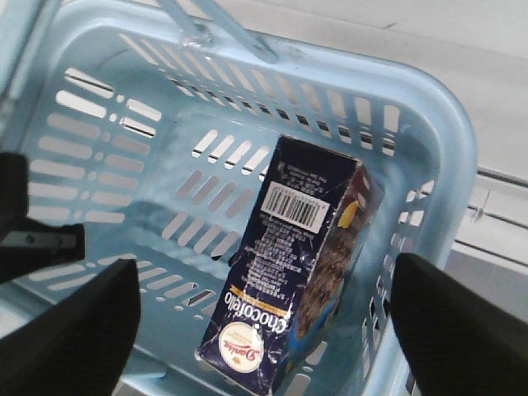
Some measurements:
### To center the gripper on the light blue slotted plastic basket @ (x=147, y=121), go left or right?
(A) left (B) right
A

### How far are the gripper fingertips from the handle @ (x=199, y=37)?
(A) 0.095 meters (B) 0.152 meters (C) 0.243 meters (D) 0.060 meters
B

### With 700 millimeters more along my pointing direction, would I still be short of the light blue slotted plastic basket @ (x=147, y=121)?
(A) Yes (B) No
B

